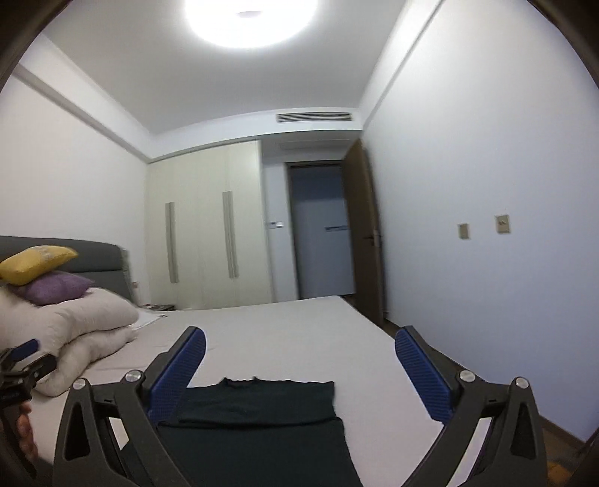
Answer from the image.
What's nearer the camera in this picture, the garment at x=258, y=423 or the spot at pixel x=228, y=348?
garment at x=258, y=423
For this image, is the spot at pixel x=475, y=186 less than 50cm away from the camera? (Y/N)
N
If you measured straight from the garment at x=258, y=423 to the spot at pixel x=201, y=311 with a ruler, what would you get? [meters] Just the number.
1.595
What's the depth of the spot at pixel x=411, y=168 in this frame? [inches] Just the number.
68.0
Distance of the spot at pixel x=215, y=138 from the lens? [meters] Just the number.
2.609
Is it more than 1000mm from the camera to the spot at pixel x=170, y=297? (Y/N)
Y
